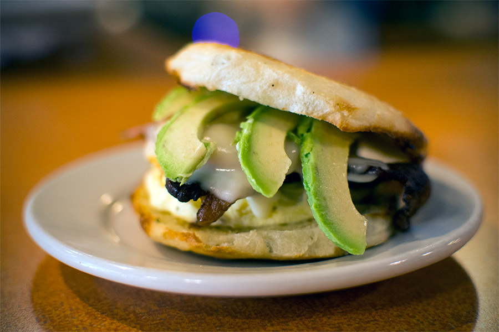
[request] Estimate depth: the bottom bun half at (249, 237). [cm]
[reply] Roughly 22.5 centimeters.
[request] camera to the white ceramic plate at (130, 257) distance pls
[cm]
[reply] The white ceramic plate at (130, 257) sits about 21.8 centimeters away.
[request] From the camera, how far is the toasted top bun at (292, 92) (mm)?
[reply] About 218 millimeters from the camera.
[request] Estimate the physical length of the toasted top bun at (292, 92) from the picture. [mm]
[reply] I'd put the toasted top bun at (292, 92) at 98 millimeters.
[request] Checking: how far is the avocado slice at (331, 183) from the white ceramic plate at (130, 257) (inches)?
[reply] It comes to 3.1 inches.
